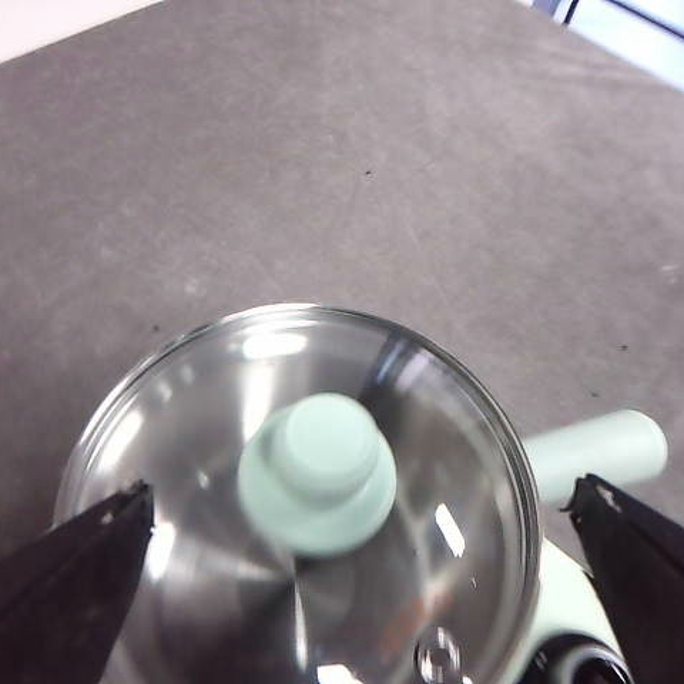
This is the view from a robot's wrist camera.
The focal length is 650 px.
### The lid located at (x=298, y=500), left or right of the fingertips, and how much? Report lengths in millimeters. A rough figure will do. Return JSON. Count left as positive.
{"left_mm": 21}

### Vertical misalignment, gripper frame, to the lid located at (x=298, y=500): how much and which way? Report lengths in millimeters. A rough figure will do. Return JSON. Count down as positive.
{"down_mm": 41}

